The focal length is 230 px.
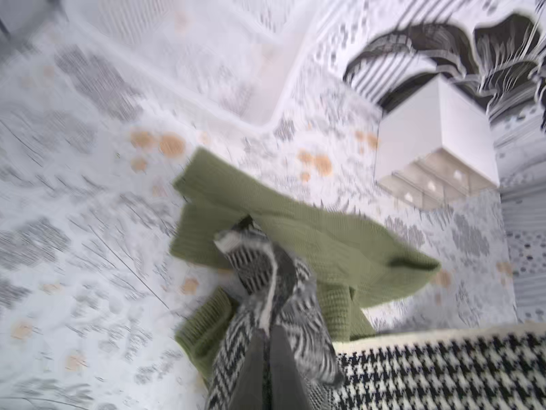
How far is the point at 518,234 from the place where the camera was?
699 millimetres

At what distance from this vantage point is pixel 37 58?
299 mm

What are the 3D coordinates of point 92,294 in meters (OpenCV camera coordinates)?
(-0.209, 0.097, 0.258)

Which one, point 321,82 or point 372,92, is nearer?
point 321,82

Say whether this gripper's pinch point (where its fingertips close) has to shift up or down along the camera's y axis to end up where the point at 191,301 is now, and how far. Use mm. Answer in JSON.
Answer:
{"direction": "down", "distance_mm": 68}

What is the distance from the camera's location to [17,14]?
0.307m

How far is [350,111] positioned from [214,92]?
0.313 metres

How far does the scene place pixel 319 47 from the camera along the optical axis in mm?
537

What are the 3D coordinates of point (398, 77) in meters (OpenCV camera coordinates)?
(0.292, -0.281, 0.553)

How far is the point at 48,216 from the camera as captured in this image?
0.260 meters

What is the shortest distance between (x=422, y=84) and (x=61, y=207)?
722mm

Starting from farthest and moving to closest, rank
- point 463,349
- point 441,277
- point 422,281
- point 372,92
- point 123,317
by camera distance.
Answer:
1. point 372,92
2. point 441,277
3. point 422,281
4. point 123,317
5. point 463,349

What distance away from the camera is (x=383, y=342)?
0.286m

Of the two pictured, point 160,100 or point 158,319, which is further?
point 160,100

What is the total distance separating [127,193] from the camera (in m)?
0.301

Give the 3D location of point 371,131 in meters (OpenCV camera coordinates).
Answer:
(0.228, -0.160, 0.548)

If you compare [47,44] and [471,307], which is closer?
[47,44]

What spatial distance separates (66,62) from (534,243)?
1.114 metres

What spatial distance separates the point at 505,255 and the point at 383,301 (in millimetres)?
469

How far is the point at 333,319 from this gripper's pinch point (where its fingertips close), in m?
0.277

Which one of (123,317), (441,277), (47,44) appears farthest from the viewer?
(441,277)

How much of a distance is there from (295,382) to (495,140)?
0.835m

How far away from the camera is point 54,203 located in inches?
10.47

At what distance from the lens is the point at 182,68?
0.386 m

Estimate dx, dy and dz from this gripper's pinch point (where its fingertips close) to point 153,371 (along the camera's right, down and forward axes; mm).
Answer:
(-137, 131, 168)

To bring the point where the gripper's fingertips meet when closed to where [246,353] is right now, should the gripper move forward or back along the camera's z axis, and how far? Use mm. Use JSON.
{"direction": "back", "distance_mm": 19}
